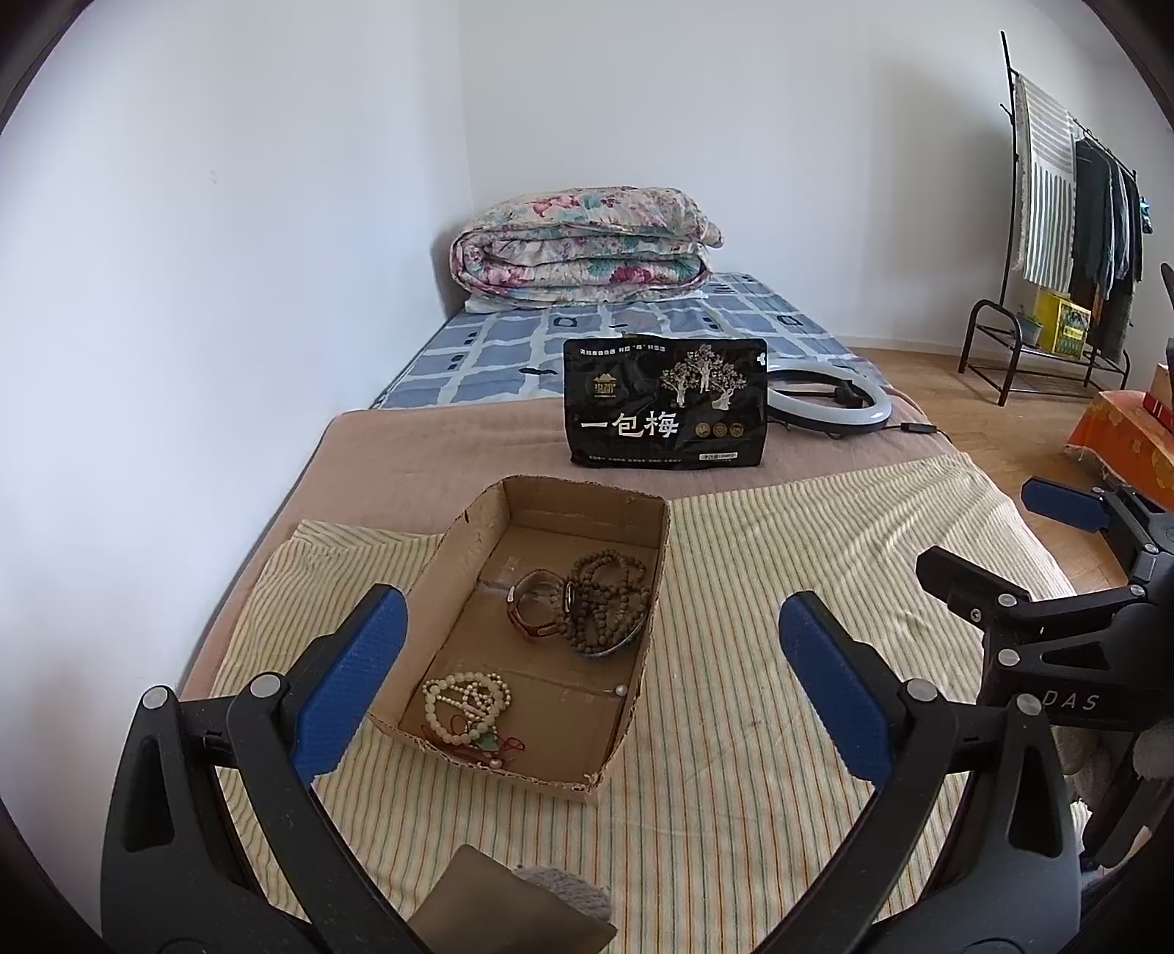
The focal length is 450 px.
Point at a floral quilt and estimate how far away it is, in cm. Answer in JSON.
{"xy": [609, 243], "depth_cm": 111.5}
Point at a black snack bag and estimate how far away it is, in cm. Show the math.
Position in the image: (642, 398)
Endpoints: (564, 402), (765, 402)
Size in pixels = 765 - 564 = 201 px
True size: about 23.2 cm
Distance = focal length * true size / size in pixels = 450 * 23.2 / 201 = 51.9 cm
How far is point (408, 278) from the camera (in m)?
0.942
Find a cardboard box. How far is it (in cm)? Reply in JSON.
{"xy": [569, 717], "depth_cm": 28.3}
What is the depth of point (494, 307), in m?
1.191
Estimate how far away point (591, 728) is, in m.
0.275
